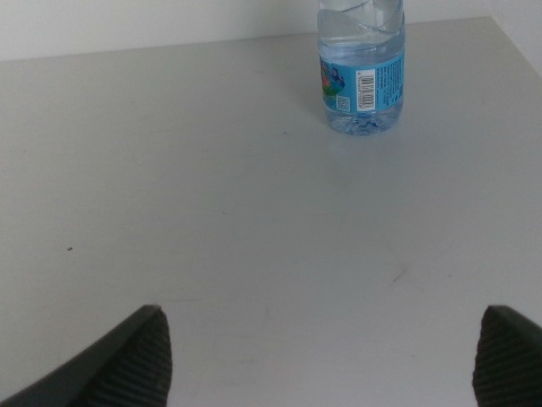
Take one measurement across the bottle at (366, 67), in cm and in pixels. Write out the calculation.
True size ≈ 6.0 cm
Endpoints: (321, 67), (402, 67)
Size in pixels = 402 - 321 = 81 px
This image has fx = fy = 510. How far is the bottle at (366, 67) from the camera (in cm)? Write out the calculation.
Distance = focal length * true size / size in pixels = 510 * 6.0 / 81 = 37.8 cm
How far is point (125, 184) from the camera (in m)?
0.40
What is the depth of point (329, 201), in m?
0.36
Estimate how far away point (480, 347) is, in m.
0.12
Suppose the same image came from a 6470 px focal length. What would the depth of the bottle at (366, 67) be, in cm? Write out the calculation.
Distance = focal length * true size / size in pixels = 6470 * 6.0 / 81 = 479.3 cm
